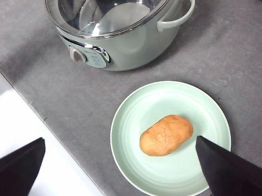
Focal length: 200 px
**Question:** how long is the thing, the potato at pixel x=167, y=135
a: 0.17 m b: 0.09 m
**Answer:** b

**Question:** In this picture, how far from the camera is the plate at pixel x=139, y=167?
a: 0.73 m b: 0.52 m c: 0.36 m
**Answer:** c

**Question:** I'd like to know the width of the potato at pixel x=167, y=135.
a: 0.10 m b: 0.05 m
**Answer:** b

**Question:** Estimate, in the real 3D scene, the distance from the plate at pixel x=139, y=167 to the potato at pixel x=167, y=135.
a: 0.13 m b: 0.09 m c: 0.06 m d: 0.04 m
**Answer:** b

